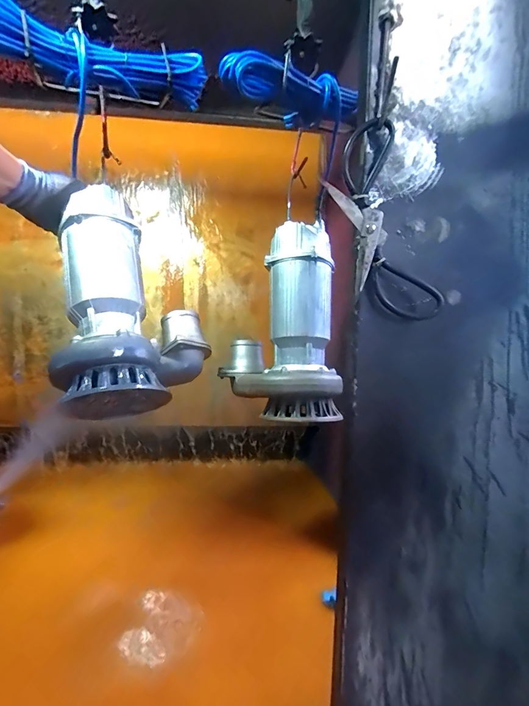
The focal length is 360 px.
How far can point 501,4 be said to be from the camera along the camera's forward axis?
44.2 cm

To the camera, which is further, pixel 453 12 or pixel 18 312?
pixel 18 312

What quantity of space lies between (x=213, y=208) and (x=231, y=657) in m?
1.50

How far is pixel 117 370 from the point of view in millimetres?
507

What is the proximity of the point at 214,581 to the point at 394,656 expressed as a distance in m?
0.86

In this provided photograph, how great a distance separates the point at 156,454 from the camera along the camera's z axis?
1.59 metres

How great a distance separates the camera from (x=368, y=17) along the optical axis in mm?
413

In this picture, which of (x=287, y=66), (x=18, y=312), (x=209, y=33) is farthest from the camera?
(x=18, y=312)

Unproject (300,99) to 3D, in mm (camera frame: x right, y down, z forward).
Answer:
(64, -444, 628)

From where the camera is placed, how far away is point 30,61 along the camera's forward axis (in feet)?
1.75

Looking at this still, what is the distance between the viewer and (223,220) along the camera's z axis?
1.43 metres

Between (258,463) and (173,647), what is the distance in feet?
2.58

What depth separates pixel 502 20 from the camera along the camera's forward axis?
0.44 m

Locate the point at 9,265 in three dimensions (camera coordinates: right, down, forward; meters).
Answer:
(-0.975, -0.334, 1.370)

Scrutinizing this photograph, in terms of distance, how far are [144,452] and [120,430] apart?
152 millimetres

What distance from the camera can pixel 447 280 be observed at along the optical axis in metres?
0.42

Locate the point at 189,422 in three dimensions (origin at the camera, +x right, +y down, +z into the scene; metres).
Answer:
(-0.299, 0.277, 1.434)

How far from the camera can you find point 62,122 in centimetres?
136.5

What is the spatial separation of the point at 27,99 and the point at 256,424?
4.946 ft

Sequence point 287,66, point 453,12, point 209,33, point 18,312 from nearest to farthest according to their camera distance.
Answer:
point 453,12 → point 287,66 → point 209,33 → point 18,312

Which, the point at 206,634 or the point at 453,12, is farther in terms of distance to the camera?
the point at 206,634

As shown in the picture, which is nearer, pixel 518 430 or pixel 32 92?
pixel 518 430

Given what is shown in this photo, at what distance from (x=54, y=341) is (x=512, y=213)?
144.7cm
